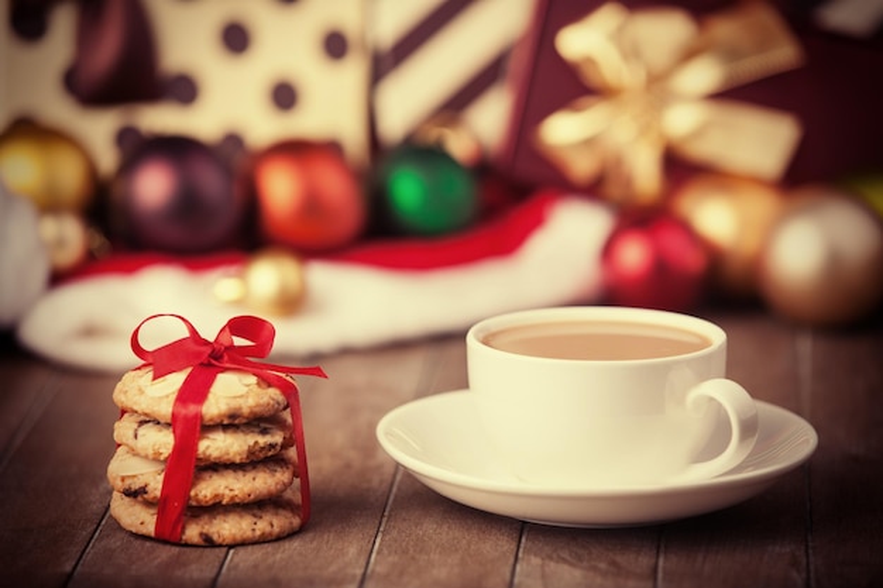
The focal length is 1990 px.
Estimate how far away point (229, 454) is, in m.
0.685
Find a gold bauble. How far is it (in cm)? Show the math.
Pixel: (729, 224)
Edge pixels: (717, 174), (746, 296)
Span in pixels = sqrt((746 - 717)^2 + (296 - 174)^2) = 125 px
Actual span: about 6.7 cm
Depth = focal length * actual span / span in pixels = 1990 * 6.7 / 125 = 106.7 cm
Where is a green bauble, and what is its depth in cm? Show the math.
Pixel: (425, 192)
Edge pixels: (377, 172), (476, 212)
Span in pixels = sqrt((476 - 377)^2 + (212 - 172)^2) = 107 px
Actual span: about 5.8 cm
Depth = focal length * actual span / span in pixels = 1990 * 5.8 / 107 = 107.9 cm
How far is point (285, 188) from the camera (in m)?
1.040
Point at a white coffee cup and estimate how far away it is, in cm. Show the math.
Pixel: (607, 396)
Edge pixels: (469, 377), (756, 416)
Span in pixels = sqrt((756 - 469)^2 + (416 - 377)^2) = 290 px
Actual span: about 10.1 cm
Depth = focal length * actual span / span in pixels = 1990 * 10.1 / 290 = 69.3 cm
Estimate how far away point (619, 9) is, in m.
1.071
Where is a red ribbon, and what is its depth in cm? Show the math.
Pixel: (196, 396)
Edge pixels: (179, 540), (236, 317)
Span in pixels = sqrt((236 - 179)^2 + (540 - 317)^2) = 230 px
Actual span: about 8.1 cm
Depth = focal length * actual span / span in pixels = 1990 * 8.1 / 230 = 70.1 cm
